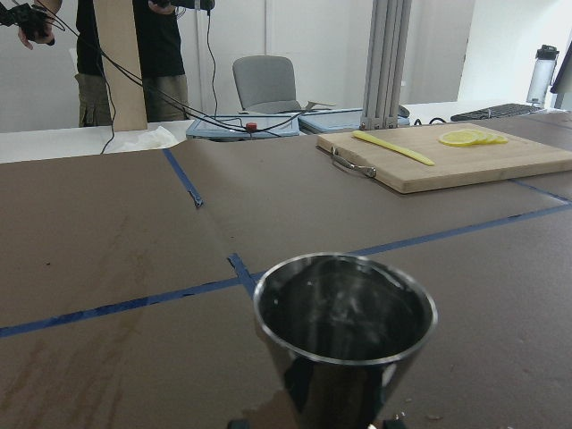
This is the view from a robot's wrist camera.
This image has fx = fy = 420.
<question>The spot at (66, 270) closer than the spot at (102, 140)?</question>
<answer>Yes.</answer>
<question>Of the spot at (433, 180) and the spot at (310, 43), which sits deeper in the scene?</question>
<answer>Looks like the spot at (310, 43).</answer>
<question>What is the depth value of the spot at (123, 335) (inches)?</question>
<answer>It's 10.6 in away.</answer>
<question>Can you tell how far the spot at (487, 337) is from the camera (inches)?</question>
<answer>It's 10.7 in away.</answer>
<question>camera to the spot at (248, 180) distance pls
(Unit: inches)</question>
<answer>It's 21.1 in away.</answer>
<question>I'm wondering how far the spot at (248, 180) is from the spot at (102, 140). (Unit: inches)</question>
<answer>It comes to 28.5 in.</answer>
